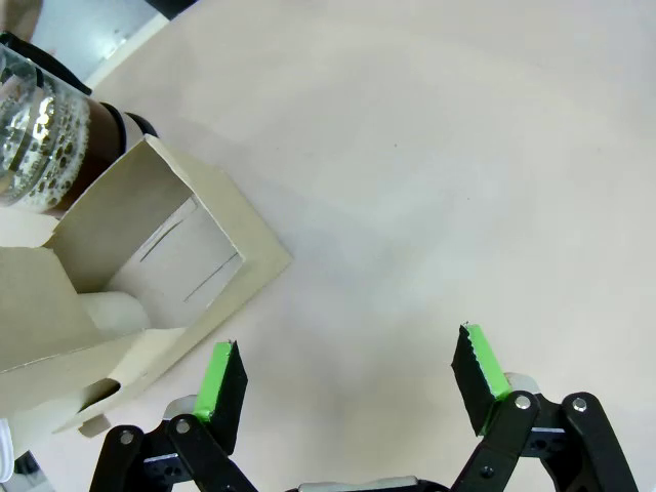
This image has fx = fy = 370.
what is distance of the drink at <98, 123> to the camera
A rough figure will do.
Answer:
Roughly 0.21 meters.
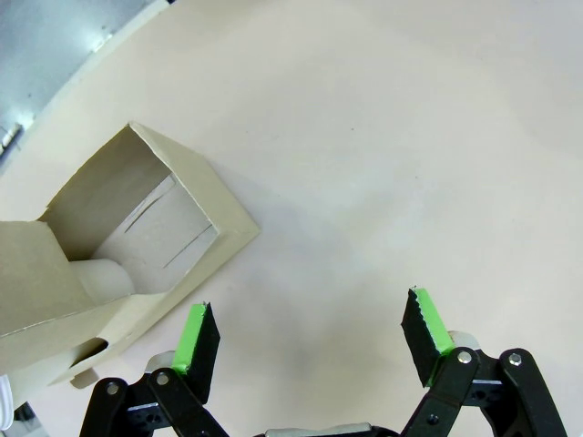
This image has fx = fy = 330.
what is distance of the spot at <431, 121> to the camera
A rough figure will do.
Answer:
Roughly 0.23 meters.
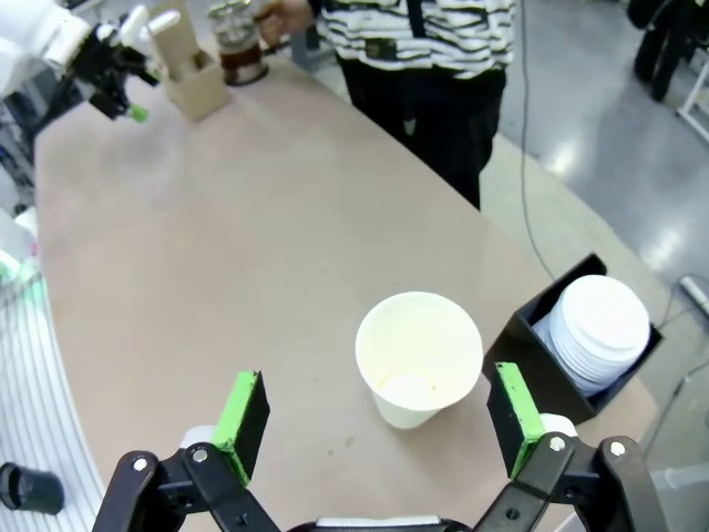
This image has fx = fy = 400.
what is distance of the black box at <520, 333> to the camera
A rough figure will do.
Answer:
Roughly 0.31 meters.
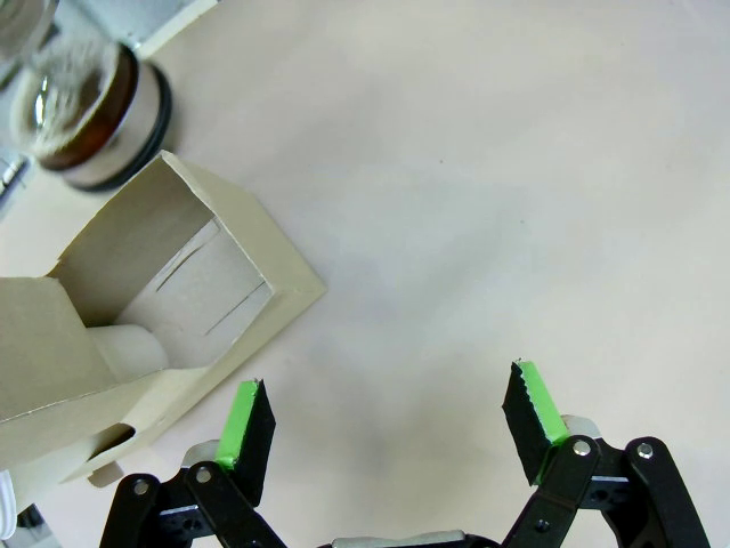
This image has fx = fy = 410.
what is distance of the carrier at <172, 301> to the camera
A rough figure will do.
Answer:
Roughly 0.26 meters.
